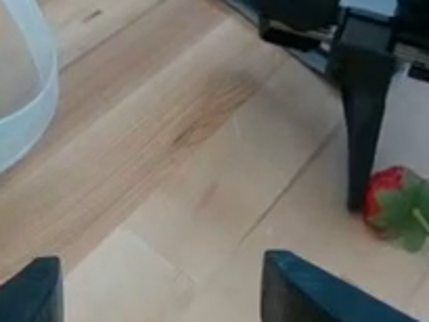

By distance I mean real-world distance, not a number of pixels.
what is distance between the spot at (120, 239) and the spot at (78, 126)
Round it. 6 centimeters
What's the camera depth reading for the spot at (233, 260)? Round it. 30 centimeters
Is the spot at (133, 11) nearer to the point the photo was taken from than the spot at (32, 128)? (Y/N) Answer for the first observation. N
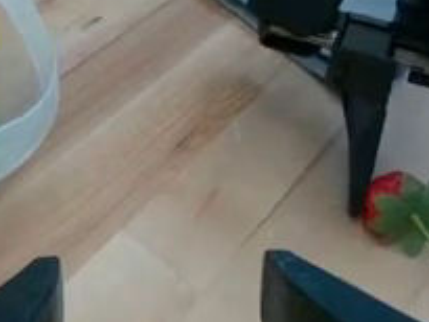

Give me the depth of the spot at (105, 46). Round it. 36 centimeters
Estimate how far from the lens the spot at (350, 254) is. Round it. 33 centimeters
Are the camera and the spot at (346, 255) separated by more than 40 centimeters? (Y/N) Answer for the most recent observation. N
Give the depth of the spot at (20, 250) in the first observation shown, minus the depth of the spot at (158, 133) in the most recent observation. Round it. -7 centimeters
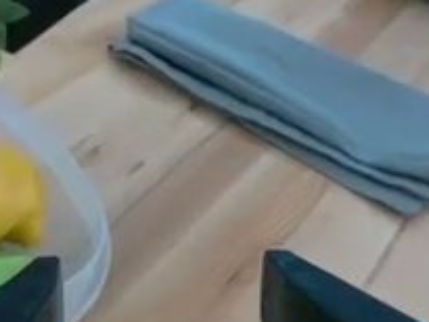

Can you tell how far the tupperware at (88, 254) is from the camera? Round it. 28 centimeters
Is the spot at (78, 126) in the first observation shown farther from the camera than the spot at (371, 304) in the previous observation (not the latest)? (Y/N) Y
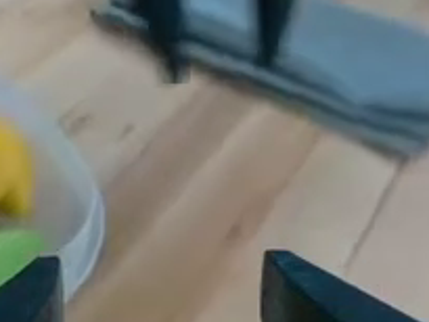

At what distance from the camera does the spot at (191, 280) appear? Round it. 32 centimeters
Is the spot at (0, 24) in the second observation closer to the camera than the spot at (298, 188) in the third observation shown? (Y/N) Y
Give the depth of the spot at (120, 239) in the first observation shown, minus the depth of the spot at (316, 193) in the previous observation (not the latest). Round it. -13 centimeters
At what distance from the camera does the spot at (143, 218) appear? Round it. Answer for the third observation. 36 centimeters
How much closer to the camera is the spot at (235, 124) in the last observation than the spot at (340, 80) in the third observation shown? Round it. 8 centimeters
